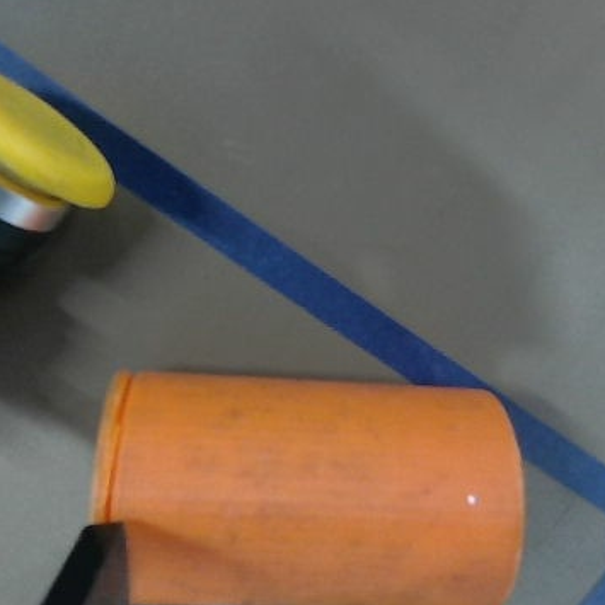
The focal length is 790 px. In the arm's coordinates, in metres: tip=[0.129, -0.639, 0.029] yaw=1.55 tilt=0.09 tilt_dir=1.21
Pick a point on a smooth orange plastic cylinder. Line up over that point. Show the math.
Smooth orange plastic cylinder: at (305, 491)
Going straight down, the gripper lands at: (362, 538)
Gap right in the image ≈ -0.012 m
Gap up in the image ≈ 0.015 m
Image right, in the arm's axes = (cos(yaw), sin(yaw)) = (cos(1.55), sin(1.55)) = (0.021, 1.000)
Image up, in the arm's axes = (-sin(yaw), cos(yaw)) = (-1.000, 0.021)
Move = gap right * image right + gap up * image up = -0.012 * (0.021, 1.000) + 0.015 * (-1.000, 0.021) = (-0.015, -0.012) m
Target = tip + move = (0.129, -0.639) + (-0.015, -0.012) = (0.114, -0.651) m
Distance to move = sqrt((-0.015)^2 + (-0.012)^2) = 0.019 m
Lined up before moving (within 0.02 m)? 0.019 < 0.02, so yes
